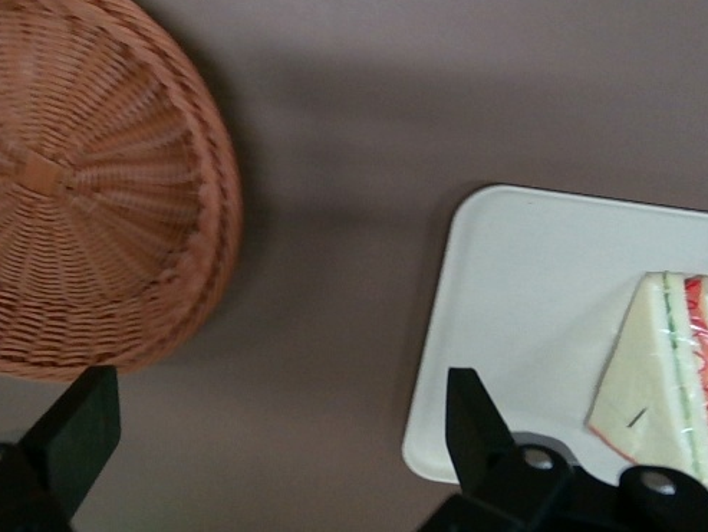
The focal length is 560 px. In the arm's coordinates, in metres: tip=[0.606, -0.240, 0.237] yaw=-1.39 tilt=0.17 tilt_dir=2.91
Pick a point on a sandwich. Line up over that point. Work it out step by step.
Sandwich: at (677, 374)
Where the gripper would land: (331, 162)
Gap right in the picture ~ 0.230 m
Gap up in the picture ~ -0.131 m
Picture right, in the arm's axes = (cos(yaw), sin(yaw)) = (cos(-1.39), sin(-1.39)) = (0.180, -0.984)
Picture up, in the arm's axes = (-sin(yaw), cos(yaw)) = (0.984, 0.180)
Move = gap right * picture right + gap up * picture up = 0.230 * (0.180, -0.984) + (-0.131) * (0.984, 0.180) = (-0.088, -0.250) m
Target = tip + move = (0.606, -0.240) + (-0.088, -0.250) = (0.518, -0.490) m
Length of the move = sqrt((-0.088)**2 + (-0.250)**2) = 0.265 m
Lined up already (within 0.02 m)? 0.265 >= 0.02, so no
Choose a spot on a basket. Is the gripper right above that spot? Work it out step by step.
Basket: at (38, 158)
Where the gripper would land: (331, 162)
Gap right in the picture ~ -0.203 m
Gap up in the picture ~ 0.005 m
Picture right, in the arm's axes = (cos(yaw), sin(yaw)) = (cos(-1.39), sin(-1.39)) = (0.180, -0.984)
Picture up, in the arm's axes = (-sin(yaw), cos(yaw)) = (0.984, 0.180)
Move = gap right * picture right + gap up * picture up = -0.203 * (0.180, -0.984) + 0.005 * (0.984, 0.180) = (-0.032, 0.201) m
Target = tip + move = (0.606, -0.240) + (-0.032, 0.201) = (0.574, -0.039) m
Length of the move = sqrt((-0.032)**2 + 0.201**2) = 0.204 m
Lined up (within 0.02 m)? 0.204 >= 0.02, so no
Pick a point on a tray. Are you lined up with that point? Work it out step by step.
Tray: at (526, 318)
Where the gripper would land: (331, 162)
Gap right in the picture ~ 0.145 m
Gap up in the picture ~ -0.121 m
Picture right, in the arm's axes = (cos(yaw), sin(yaw)) = (cos(-1.39), sin(-1.39)) = (0.180, -0.984)
Picture up, in the arm's axes = (-sin(yaw), cos(yaw)) = (0.984, 0.180)
Move = gap right * picture right + gap up * picture up = 0.145 * (0.180, -0.984) + (-0.121) * (0.984, 0.180) = (-0.093, -0.164) m
Target = tip + move = (0.606, -0.240) + (-0.093, -0.164) = (0.513, -0.404) m
Length of the move = sqrt((-0.093)**2 + (-0.164)**2) = 0.189 m
Lined up (within 0.02 m)? 0.189 >= 0.02, so no
